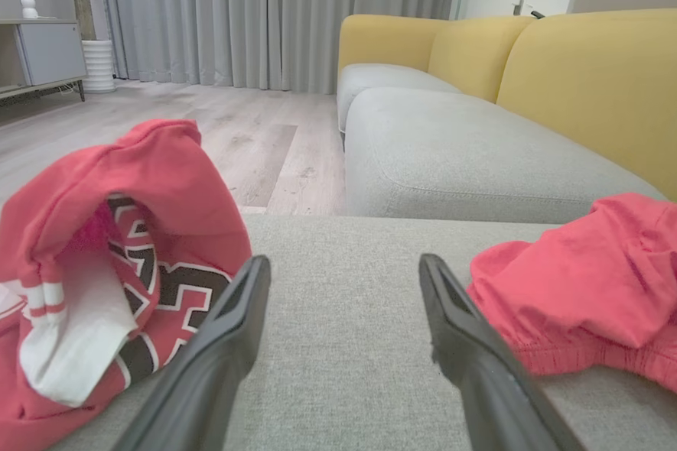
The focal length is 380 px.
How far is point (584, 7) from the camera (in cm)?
148.8
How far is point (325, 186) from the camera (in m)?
1.45
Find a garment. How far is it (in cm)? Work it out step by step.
Pixel: (115, 253)
Edge pixels: (1, 215), (127, 386)
Span in pixels = √((127 − 1)² + (386 − 215)²) = 212 px
Physical span ≈ 10.3 cm
Depth = focal length × physical span ÷ span in pixels = 380 × 10.3 ÷ 212 = 18.5 cm
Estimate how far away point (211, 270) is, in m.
0.23
